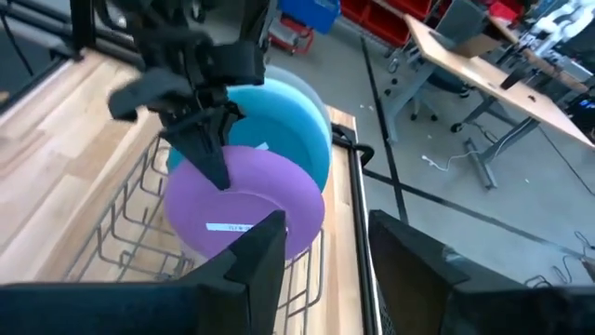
does the blue plate at (282, 127) fall within 0.6 metres of gripper tips
Return JSON.
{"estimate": true}
